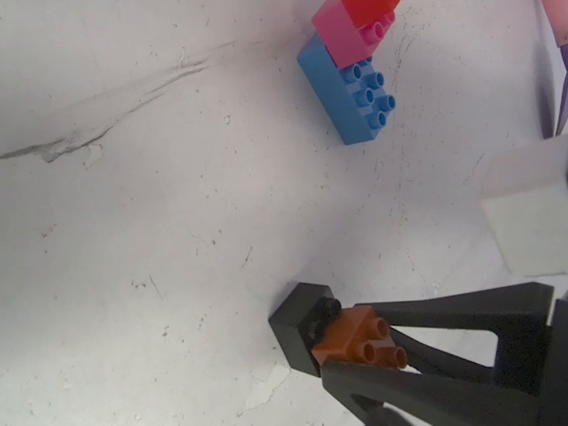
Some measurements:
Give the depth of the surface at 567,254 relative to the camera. 14.5 centimeters
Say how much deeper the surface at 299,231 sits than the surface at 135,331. 8.0 centimeters
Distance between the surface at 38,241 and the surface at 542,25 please 61.1 centimeters
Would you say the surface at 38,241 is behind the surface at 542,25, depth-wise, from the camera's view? No
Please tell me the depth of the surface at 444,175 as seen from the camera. 37.8 centimeters
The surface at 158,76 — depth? 18.0 centimeters
